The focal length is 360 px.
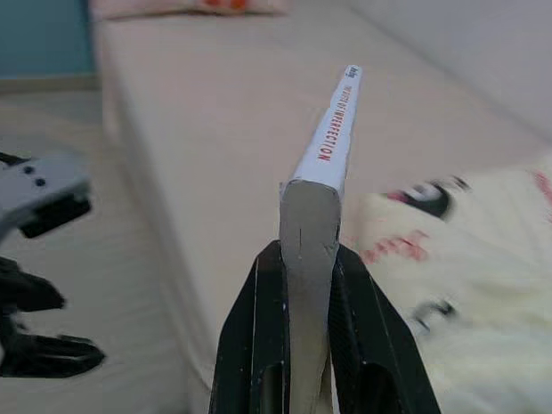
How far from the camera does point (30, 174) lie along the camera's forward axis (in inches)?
7.77

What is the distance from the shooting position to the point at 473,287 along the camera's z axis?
0.396 metres

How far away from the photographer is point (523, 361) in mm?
298

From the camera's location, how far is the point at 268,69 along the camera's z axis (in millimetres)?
891

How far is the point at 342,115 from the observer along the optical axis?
5.32 inches

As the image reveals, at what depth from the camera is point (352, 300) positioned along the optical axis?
2.98 inches

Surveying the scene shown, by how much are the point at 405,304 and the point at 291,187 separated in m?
0.371

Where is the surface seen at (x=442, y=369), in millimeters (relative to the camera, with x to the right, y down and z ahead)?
(142, 138, 306)

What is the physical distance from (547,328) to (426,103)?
0.658 meters

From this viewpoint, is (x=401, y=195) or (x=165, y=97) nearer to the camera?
(x=401, y=195)

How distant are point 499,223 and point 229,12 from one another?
0.857 metres

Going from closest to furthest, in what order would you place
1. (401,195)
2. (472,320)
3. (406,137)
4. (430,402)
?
(430,402)
(472,320)
(401,195)
(406,137)

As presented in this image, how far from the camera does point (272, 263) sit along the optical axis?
0.085 meters

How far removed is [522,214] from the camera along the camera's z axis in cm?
57.5

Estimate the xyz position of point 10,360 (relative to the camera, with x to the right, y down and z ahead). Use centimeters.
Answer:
(-16.3, 9.4, 21.9)

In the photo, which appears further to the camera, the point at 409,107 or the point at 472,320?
the point at 409,107

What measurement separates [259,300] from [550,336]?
39.1 centimetres

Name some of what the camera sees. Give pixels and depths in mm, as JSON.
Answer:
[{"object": "book", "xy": [323, 162], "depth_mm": 90}]
